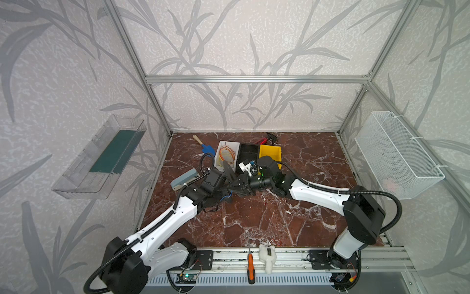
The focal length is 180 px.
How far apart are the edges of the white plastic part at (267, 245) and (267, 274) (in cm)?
10.1
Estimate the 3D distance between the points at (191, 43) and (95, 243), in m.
0.93
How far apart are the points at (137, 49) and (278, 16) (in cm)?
66.8
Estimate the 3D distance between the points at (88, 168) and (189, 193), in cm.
41.0
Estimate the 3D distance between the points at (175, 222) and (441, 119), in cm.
94.5
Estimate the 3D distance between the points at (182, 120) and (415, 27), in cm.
125.6
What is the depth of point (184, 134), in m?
1.22
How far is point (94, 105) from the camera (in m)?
0.67
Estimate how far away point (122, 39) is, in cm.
79.4
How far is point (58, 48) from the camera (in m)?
0.55
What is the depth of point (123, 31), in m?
0.78
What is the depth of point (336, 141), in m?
1.20
